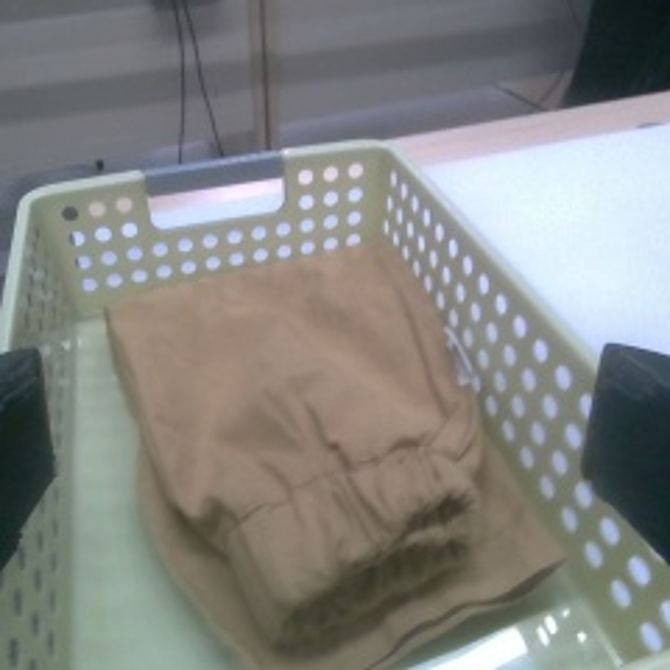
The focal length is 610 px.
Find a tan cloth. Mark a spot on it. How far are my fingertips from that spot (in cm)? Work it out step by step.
Where the fingertips would meet: pixel (309, 375), depth ≈ 11.4 cm
Tan cloth: pixel (344, 529), depth ≈ 20.6 cm
Forward = object depth − fingertip depth = 20.6 − 11.4 = 9.2 cm
Right of the fingertips ≈ 2.0 cm
Down from the fingertips ≈ 5.8 cm
Straight-line distance = √(forward² + right² + down²) = √(9.2² + 2.0² + 5.8²) = 11.1 cm
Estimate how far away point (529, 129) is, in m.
0.588
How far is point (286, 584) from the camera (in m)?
0.197
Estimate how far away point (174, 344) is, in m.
0.305
